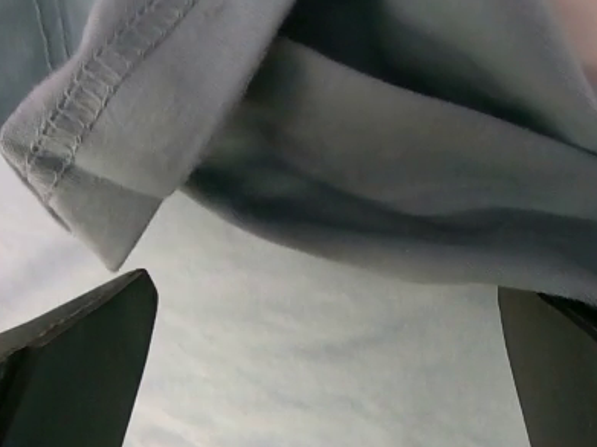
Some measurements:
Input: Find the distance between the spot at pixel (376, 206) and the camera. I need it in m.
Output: 0.148 m.
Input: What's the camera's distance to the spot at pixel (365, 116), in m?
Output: 0.135 m.
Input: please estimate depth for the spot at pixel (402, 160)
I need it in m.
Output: 0.136 m.
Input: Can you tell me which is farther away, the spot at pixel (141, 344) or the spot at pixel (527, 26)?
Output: The spot at pixel (141, 344).
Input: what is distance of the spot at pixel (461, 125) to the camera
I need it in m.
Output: 0.124 m.
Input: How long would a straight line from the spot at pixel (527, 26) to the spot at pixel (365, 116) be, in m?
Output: 0.041 m.
